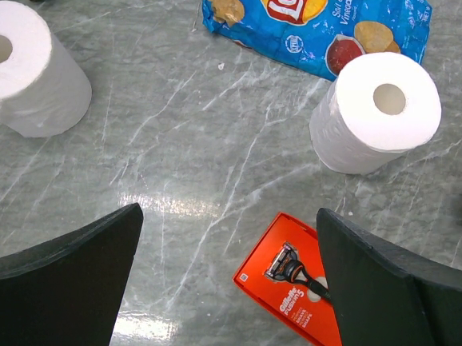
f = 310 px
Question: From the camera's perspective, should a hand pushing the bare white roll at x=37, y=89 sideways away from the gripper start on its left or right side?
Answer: right

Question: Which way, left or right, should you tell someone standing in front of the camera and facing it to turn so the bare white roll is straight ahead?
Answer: right

